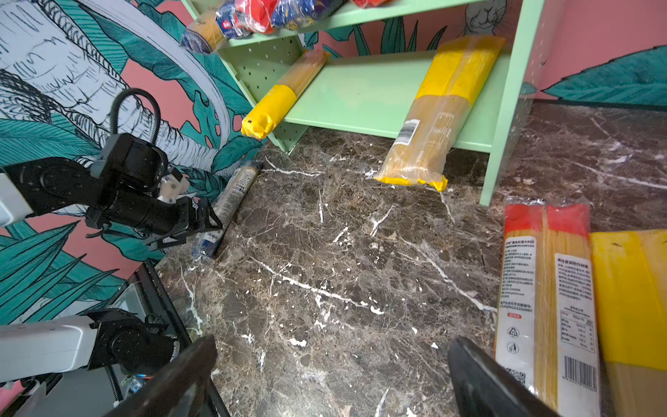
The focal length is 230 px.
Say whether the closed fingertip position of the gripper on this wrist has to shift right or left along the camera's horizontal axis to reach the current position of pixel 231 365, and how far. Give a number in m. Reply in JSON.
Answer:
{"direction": "left", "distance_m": 0.168}

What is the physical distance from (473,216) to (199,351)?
398 mm

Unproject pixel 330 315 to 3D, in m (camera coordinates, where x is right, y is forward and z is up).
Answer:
(0.000, 0.377, -0.151)

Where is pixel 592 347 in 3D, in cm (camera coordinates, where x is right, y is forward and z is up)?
(26.4, 23.5, -12.4)

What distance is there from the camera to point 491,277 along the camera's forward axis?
1.048 feet

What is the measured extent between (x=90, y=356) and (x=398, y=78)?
0.622 metres

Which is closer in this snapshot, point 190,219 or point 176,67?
point 190,219

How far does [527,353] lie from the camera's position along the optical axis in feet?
0.817

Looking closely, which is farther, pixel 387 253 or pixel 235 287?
pixel 235 287

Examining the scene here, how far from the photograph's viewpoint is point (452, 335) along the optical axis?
0.303 meters

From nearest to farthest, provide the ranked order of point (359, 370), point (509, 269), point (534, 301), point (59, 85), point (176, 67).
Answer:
point (534, 301) < point (509, 269) < point (359, 370) < point (59, 85) < point (176, 67)

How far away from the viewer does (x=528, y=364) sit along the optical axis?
245mm

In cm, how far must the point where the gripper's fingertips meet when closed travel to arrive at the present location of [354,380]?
27.8

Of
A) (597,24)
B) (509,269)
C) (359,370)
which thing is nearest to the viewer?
(509,269)

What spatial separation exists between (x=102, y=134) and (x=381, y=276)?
2.129 ft

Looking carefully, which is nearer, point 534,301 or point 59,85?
point 534,301

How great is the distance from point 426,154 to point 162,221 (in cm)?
43.1

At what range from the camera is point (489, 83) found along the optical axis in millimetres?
324

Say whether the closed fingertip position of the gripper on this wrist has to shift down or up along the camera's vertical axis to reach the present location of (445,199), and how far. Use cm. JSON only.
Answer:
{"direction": "up", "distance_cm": 7.6}

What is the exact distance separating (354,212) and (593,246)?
32.6 centimetres

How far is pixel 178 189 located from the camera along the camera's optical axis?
19.06 inches

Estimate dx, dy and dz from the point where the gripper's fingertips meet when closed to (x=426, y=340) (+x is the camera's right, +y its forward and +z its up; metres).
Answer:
(0.128, 0.217, -0.105)

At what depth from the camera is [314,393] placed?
329 millimetres

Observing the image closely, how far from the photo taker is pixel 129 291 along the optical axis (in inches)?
23.97

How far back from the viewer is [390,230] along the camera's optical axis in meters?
0.413

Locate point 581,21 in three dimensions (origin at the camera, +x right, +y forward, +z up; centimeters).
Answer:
(38.2, 35.9, 27.8)

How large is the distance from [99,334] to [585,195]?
71.4 centimetres
